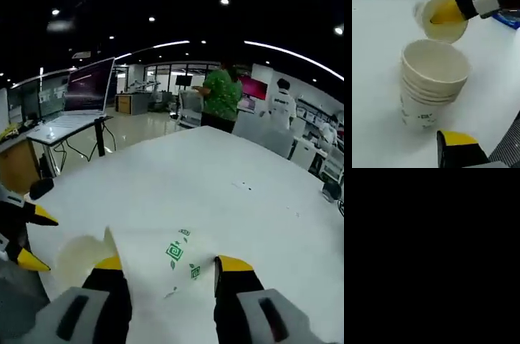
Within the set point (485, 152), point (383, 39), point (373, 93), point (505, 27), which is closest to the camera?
point (485, 152)

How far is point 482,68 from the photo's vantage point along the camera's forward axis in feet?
1.252

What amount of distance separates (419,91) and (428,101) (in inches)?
0.63

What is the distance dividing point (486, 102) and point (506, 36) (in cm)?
42.2

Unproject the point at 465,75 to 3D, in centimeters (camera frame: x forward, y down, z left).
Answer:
(16.9, -0.8, -3.3)

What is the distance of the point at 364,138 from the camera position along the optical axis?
19.2 cm

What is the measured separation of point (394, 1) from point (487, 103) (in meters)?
0.590

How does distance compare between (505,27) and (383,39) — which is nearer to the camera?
(383,39)

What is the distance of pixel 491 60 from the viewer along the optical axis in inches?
16.50

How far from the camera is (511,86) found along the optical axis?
0.360m

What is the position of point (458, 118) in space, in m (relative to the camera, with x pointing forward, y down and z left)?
(0.261, 0.058, -0.040)

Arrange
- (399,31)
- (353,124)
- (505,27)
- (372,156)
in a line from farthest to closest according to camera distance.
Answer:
1. (505,27)
2. (399,31)
3. (353,124)
4. (372,156)

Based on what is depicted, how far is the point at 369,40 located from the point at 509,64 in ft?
1.326

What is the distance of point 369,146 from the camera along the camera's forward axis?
0.187 meters

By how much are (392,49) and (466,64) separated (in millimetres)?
230

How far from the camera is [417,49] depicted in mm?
181

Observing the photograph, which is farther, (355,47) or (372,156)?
(355,47)

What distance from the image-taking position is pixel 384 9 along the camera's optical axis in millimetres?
522

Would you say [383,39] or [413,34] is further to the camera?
[413,34]

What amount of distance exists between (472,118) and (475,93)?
62mm

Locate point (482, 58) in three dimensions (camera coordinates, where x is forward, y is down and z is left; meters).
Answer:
(0.414, -0.064, -0.129)

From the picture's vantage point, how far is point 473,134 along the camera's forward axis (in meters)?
0.246

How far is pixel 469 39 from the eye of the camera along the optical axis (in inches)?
18.89
